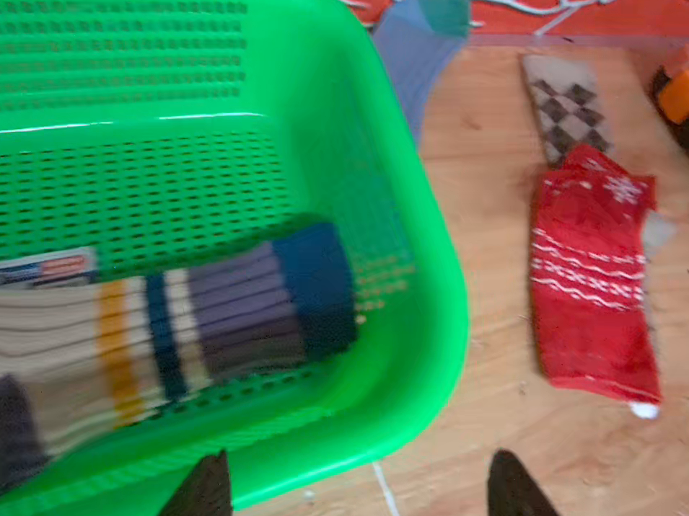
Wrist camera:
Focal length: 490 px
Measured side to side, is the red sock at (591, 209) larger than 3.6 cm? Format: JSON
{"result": true}
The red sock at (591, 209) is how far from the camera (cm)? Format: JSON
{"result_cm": 36.3}
